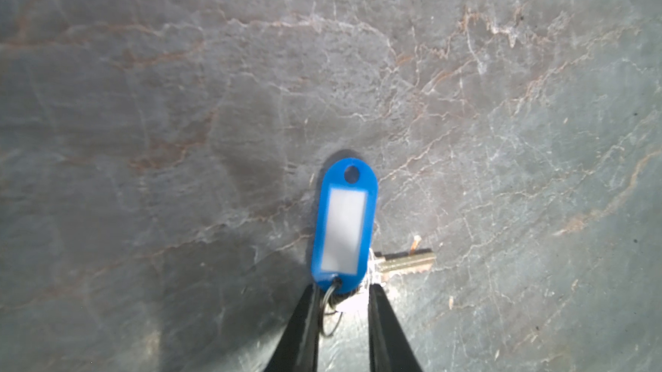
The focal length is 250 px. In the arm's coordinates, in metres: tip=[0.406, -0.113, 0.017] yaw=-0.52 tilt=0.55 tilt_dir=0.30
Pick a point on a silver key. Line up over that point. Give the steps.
Silver key: at (405, 263)
Going straight down, the gripper lands at: (337, 298)
Error right in the picture ≈ 0.035 m
Error up in the picture ≈ 0.004 m
Picture right, in the arm's axes = (cos(yaw), sin(yaw)) = (cos(-0.52), sin(-0.52)) = (0.868, -0.497)
Picture up, in the arm's axes = (-sin(yaw), cos(yaw)) = (0.497, 0.868)
Move = error right × picture right + error up × picture up = 0.035 × (0.868, -0.497) + 0.004 × (0.497, 0.868) = (0.032, -0.014) m
Target = tip + move = (0.406, -0.113) + (0.032, -0.014) = (0.438, -0.127) m
Distance to move = √(0.032² + (-0.014)²) = 0.035 m
Lined up before the move (within 0.02 m)? 0.035 ≥ 0.02, so no
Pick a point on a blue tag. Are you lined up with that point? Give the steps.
Blue tag: at (345, 227)
Going straight down, the gripper lands at: (337, 298)
Error right in the picture ≈ 0.003 m
Error up in the picture ≈ 0.026 m
Picture right, in the arm's axes = (cos(yaw), sin(yaw)) = (cos(-0.52), sin(-0.52)) = (0.868, -0.497)
Picture up, in the arm's axes = (-sin(yaw), cos(yaw)) = (0.497, 0.868)
Move = error right × picture right + error up × picture up = 0.003 × (0.868, -0.497) + 0.026 × (0.497, 0.868) = (0.016, 0.021) m
Target = tip + move = (0.406, -0.113) + (0.016, 0.021) = (0.422, -0.092) m
Distance to move = √(0.016² + 0.021²) = 0.026 m
Lined up (within 0.02 m)? 0.026 ≥ 0.02, so no
